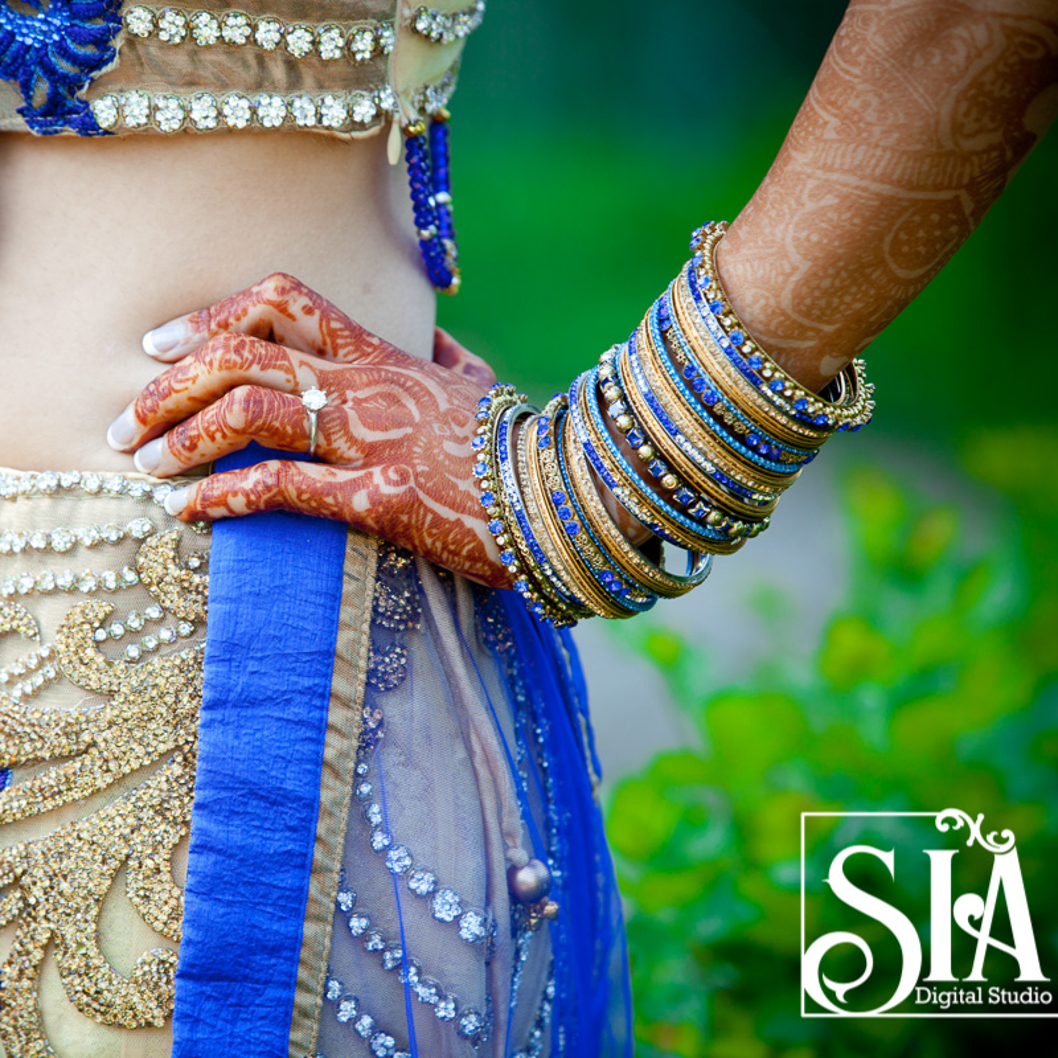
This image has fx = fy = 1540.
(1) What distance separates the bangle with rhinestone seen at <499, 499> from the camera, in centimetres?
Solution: 46.4 cm.
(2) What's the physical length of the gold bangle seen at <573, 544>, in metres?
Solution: Looks like 0.064 m.
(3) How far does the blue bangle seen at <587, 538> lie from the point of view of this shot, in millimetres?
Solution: Estimated at 457 mm.
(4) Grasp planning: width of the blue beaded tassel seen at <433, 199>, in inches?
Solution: Somewhere near 0.5 in.
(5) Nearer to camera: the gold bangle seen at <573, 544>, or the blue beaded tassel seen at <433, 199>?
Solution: The gold bangle is closer to the camera.
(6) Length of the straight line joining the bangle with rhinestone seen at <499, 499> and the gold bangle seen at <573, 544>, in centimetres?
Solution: That's roughly 2.6 cm.
